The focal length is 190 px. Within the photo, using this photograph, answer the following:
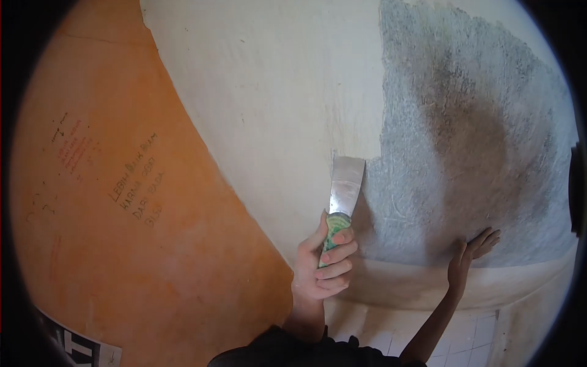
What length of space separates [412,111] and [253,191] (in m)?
0.322

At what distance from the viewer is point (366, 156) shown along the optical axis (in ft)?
0.763

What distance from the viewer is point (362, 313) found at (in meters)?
1.206

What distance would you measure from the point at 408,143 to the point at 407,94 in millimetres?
62

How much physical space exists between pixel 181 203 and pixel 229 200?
133mm

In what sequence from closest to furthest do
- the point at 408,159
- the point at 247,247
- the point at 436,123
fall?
the point at 436,123, the point at 408,159, the point at 247,247

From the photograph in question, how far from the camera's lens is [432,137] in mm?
170

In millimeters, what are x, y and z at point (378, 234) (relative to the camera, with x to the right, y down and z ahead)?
(171, 95, 363)

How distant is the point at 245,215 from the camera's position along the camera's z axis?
46.4 centimetres

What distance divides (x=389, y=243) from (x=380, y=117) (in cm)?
30.0

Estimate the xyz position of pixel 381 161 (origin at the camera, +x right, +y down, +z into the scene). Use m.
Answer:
(0.111, -0.037, 0.227)

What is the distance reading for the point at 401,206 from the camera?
0.904ft

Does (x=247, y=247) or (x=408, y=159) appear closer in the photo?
(x=408, y=159)

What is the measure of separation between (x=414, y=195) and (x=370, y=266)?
13.75 inches

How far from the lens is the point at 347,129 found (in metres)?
0.212

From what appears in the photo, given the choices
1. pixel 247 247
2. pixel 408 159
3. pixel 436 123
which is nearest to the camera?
pixel 436 123

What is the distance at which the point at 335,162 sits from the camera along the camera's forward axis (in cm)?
25.3

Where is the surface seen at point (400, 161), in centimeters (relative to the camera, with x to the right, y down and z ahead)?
(13.4, -3.6, 21.5)

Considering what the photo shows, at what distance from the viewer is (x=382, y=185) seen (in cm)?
25.8

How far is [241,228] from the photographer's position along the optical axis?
1.481 ft

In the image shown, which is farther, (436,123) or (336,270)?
(336,270)

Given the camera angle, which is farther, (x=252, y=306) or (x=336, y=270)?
(x=252, y=306)

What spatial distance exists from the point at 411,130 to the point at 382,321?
1.749m
